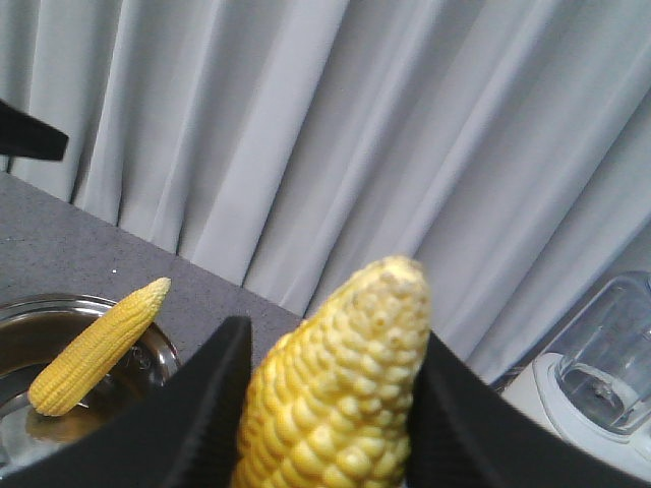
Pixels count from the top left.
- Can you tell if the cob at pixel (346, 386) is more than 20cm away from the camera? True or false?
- false
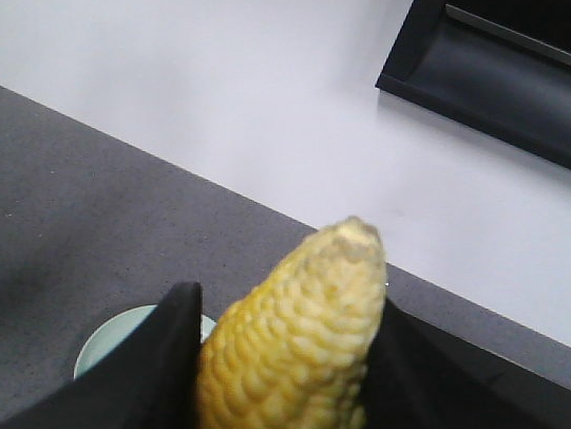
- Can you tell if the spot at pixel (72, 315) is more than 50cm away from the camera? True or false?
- true
